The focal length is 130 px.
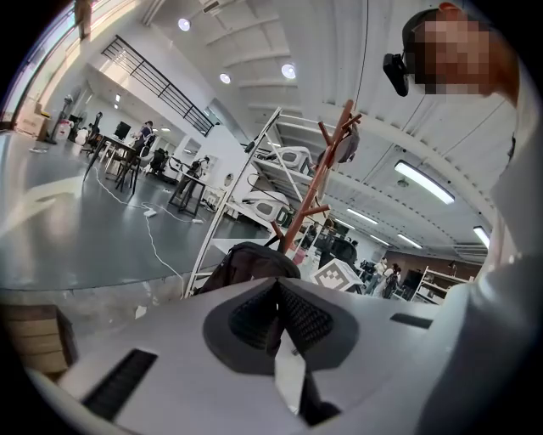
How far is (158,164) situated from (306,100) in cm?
550.4

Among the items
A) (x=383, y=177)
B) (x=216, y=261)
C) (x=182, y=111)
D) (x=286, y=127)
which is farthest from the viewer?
(x=182, y=111)

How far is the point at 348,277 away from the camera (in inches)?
7.80

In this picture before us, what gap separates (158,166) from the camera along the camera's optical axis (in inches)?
150.21

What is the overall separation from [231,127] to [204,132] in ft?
5.31

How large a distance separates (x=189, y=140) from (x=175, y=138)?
3.259 ft

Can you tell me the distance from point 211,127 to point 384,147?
724.1 centimetres

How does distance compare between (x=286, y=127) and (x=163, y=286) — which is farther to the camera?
(x=286, y=127)

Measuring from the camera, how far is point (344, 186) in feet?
11.84

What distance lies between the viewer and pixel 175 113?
145.24 inches

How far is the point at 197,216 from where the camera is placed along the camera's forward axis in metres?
2.69

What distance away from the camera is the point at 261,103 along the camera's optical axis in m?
4.74

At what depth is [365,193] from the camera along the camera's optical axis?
3.01m

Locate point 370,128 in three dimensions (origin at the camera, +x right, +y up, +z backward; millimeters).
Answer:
(1311, 1194, -1291)

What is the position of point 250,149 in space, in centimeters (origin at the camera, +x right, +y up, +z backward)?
(-18.8, 54.4, -96.9)

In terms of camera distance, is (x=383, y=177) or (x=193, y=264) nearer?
(x=193, y=264)

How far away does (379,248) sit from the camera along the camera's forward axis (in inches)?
184.90
